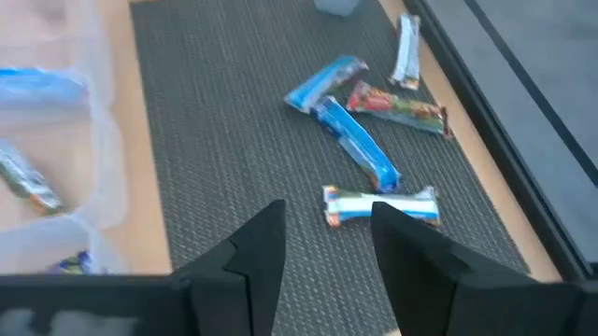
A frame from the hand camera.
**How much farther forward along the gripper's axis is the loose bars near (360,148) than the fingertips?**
Roughly 9.1 inches.

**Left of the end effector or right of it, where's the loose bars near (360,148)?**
Right.

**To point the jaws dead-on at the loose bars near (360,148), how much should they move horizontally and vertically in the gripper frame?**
2.2 inches right / 1.7 inches down.

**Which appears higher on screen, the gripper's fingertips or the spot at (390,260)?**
The gripper's fingertips.

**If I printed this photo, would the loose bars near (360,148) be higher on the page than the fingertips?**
Yes.

